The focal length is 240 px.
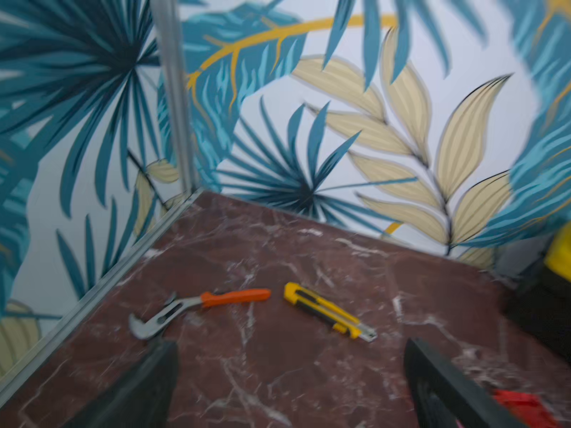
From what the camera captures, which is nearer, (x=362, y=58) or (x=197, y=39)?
(x=362, y=58)

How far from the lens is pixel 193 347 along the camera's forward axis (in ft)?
1.107

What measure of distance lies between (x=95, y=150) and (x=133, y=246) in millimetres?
206

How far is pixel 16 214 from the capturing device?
29.6 cm

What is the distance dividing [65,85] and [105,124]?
7.3 cm

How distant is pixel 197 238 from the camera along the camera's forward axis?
484 millimetres

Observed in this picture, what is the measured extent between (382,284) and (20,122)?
1.873ft

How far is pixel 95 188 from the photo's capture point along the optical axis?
0.392m

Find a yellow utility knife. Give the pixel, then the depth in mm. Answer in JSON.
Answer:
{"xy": [327, 309], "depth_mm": 391}

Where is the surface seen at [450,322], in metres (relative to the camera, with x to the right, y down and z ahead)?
(0.294, 0.181, 0.421)

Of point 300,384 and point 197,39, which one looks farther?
point 197,39

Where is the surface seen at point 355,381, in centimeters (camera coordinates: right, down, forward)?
(9.9, 21.9, 33.3)

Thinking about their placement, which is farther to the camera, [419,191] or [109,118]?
[419,191]

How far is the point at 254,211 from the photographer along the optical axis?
1.874 feet

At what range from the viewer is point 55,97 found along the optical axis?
30.5 cm

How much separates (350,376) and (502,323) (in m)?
0.325

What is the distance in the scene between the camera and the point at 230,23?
423 mm

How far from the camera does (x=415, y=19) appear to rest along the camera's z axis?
0.364 metres
